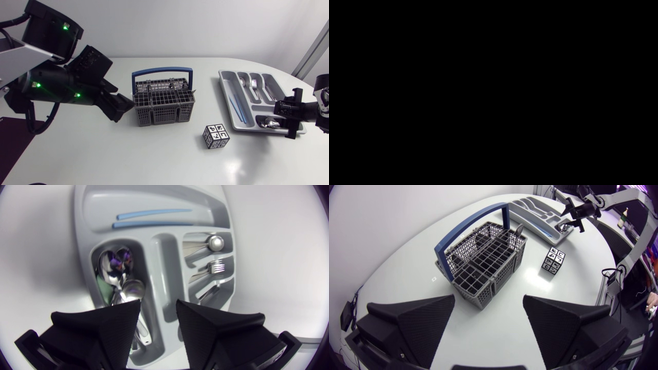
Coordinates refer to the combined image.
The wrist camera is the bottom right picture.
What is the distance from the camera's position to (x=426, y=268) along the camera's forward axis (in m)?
0.42

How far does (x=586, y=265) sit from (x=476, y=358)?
0.53 metres

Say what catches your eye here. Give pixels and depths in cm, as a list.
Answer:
- basket [483,262]: 26.6 cm

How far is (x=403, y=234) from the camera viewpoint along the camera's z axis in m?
0.52

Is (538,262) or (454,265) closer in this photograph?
(454,265)

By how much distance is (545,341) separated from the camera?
64mm

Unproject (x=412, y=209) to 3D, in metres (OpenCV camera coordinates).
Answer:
(-0.413, -0.323, 0.480)

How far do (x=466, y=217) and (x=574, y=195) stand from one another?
129.1 cm

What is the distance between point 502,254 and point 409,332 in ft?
0.82

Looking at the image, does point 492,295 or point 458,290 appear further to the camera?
point 492,295

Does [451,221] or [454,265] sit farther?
[451,221]

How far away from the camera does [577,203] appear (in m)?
0.75

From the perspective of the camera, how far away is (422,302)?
65 millimetres

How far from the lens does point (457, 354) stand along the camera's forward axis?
0.25 meters

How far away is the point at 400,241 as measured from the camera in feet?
1.73

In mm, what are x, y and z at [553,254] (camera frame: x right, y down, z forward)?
(216, -49, 341)

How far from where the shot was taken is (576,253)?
410 mm

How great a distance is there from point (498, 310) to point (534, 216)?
465 mm
